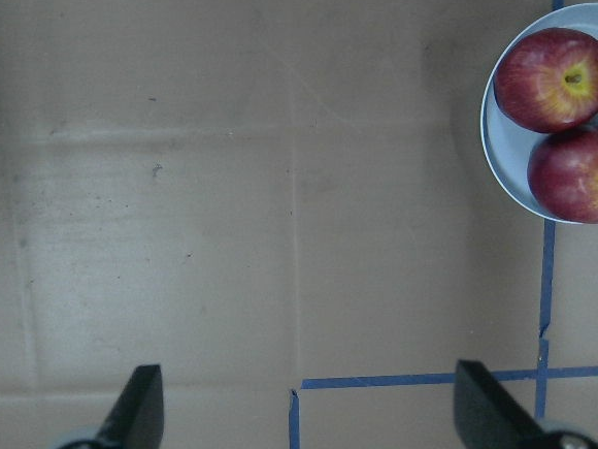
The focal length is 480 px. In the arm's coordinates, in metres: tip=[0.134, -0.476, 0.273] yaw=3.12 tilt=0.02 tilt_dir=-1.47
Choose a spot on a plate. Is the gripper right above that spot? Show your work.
Plate: at (509, 143)
Where the gripper would land: (285, 242)
Gap right in the picture ≈ 0.194 m
Gap up in the picture ≈ 0.084 m
Picture right, in the arm's axes = (cos(yaw), sin(yaw)) = (cos(3.12), sin(3.12)) = (-1.000, 0.022)
Picture up, in the arm's axes = (-sin(yaw), cos(yaw)) = (-0.022, -1.000)
Move = gap right · picture right + gap up · picture up = 0.194 · (-1.000, 0.022) + 0.084 · (-0.022, -1.000) = (-0.196, -0.080) m
Target = tip + move = (0.134, -0.476) + (-0.196, -0.080) = (-0.062, -0.556) m
Distance to move = √((-0.196)² + (-0.080)²) = 0.212 m
Lined up (within 0.02 m)? 0.212 ≥ 0.02, so no
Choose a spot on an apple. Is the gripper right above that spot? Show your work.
Apple: at (546, 77)
Where the gripper would land: (285, 242)
Gap right in the picture ≈ 0.190 m
Gap up in the picture ≈ 0.130 m
Picture right, in the arm's axes = (cos(yaw), sin(yaw)) = (cos(3.12), sin(3.12)) = (-1.000, 0.022)
Picture up, in the arm's axes = (-sin(yaw), cos(yaw)) = (-0.022, -1.000)
Move = gap right · picture right + gap up · picture up = 0.190 · (-1.000, 0.022) + 0.130 · (-0.022, -1.000) = (-0.193, -0.126) m
Target = tip + move = (0.134, -0.476) + (-0.193, -0.126) = (-0.059, -0.602) m
Distance to move = √((-0.193)² + (-0.126)²) = 0.230 m
Lined up (within 0.02 m)? 0.230 ≥ 0.02, so no
